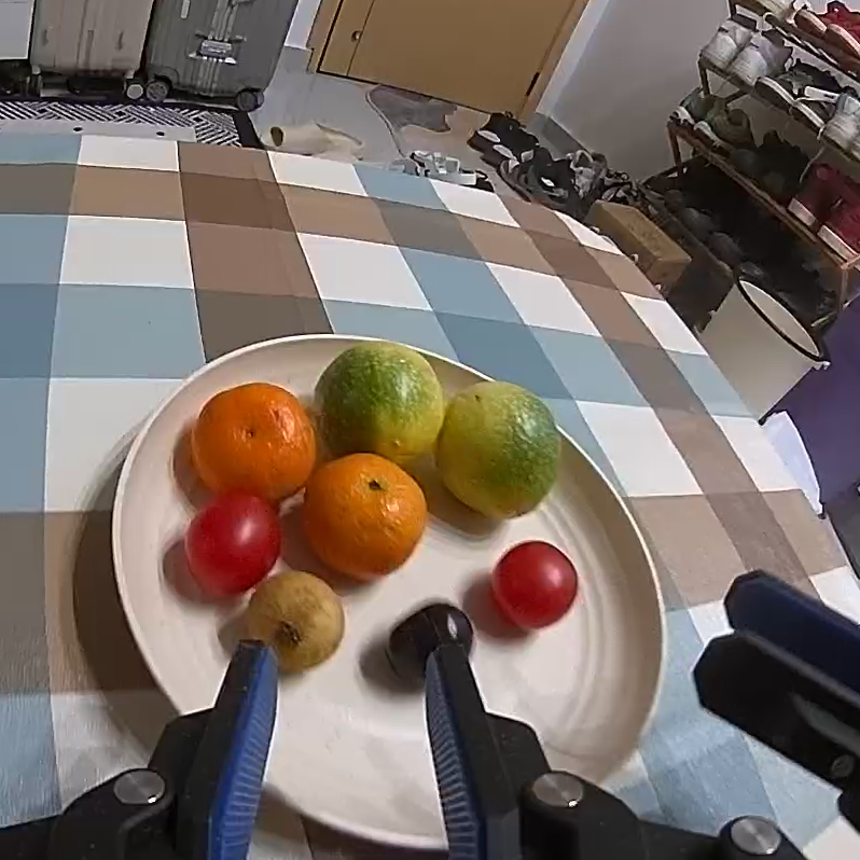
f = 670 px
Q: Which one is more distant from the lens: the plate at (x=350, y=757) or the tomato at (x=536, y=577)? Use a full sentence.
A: As for the plate at (x=350, y=757) and the tomato at (x=536, y=577), the farther away is the tomato.
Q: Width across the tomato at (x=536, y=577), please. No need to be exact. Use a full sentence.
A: Measured across, the tomato at (x=536, y=577) comes to 3cm.
